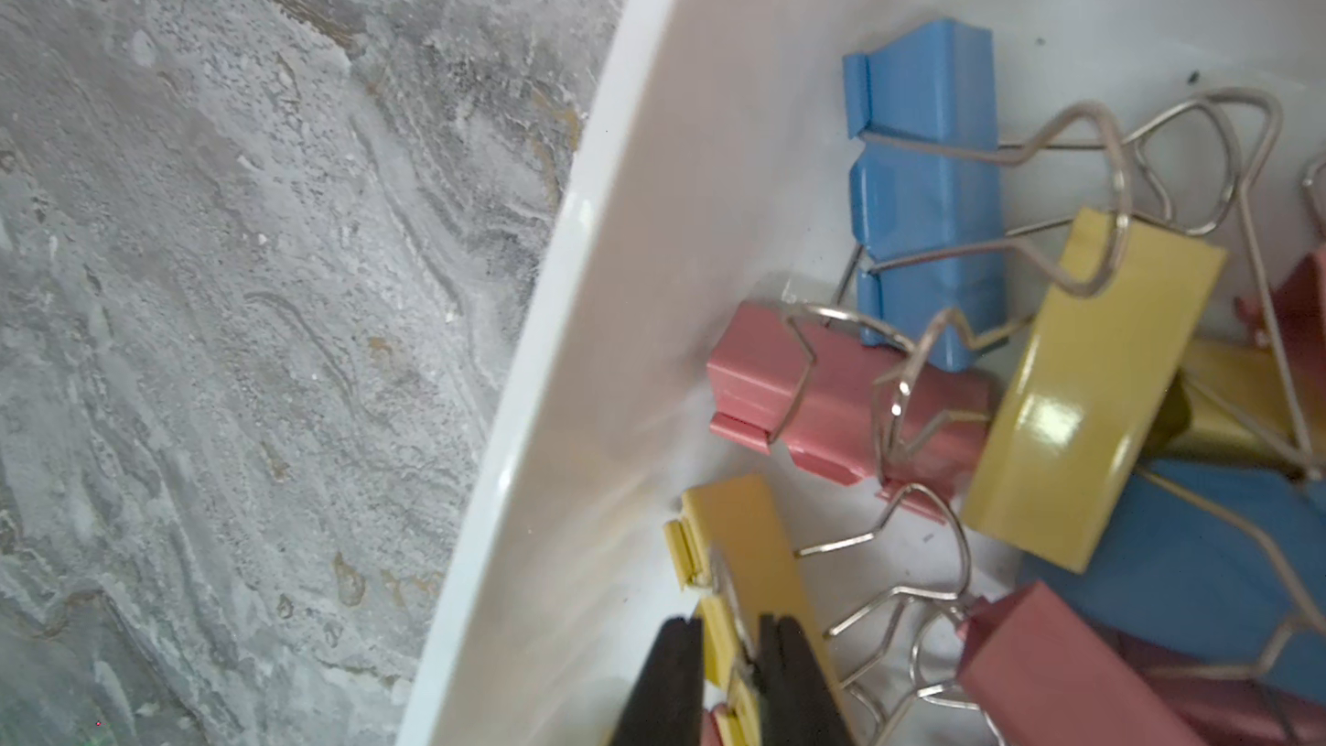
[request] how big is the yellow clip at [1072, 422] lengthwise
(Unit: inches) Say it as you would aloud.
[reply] two inches
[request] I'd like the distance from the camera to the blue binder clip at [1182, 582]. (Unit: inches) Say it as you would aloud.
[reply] three inches
